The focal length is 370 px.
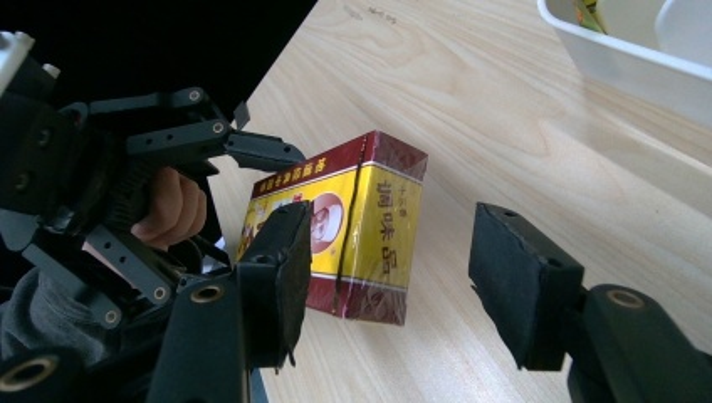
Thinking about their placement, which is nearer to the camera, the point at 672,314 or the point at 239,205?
the point at 672,314

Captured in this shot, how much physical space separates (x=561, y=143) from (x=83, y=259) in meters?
0.23

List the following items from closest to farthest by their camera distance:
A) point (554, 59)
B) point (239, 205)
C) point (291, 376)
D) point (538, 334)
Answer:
point (538, 334) < point (554, 59) < point (291, 376) < point (239, 205)

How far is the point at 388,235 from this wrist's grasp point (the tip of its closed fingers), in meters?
0.007

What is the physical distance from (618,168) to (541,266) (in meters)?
0.13

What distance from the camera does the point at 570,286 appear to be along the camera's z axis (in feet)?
0.22

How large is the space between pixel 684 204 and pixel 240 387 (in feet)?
0.57

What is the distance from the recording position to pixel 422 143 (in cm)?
24.2

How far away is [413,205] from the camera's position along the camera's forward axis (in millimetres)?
125

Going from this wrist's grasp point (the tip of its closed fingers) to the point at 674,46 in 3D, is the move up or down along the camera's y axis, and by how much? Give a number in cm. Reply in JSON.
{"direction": "up", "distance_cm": 5.8}

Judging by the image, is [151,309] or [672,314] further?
[151,309]

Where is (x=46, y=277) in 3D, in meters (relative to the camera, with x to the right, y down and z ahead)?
(-0.240, 0.059, 0.281)

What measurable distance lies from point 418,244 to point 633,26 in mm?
139

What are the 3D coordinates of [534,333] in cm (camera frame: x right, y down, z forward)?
(3.5, 2.6, 7.1)

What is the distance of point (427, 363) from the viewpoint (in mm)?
187

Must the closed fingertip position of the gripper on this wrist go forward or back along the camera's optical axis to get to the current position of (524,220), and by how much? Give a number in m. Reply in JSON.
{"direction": "back", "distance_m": 0.026}

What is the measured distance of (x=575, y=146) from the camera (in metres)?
0.18

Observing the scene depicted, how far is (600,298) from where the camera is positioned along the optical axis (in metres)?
0.06

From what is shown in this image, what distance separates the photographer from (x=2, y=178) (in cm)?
13.7

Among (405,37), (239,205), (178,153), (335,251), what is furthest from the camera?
(239,205)

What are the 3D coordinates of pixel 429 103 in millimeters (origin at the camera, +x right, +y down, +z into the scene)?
(50, -67, 250)

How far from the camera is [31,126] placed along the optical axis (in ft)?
0.47

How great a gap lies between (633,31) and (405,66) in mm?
163

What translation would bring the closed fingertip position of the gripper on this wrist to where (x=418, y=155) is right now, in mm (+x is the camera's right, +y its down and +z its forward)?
(13, -23, 17)

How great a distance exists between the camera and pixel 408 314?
0.20 metres

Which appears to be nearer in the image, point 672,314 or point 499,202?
point 672,314

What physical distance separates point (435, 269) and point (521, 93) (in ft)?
0.36
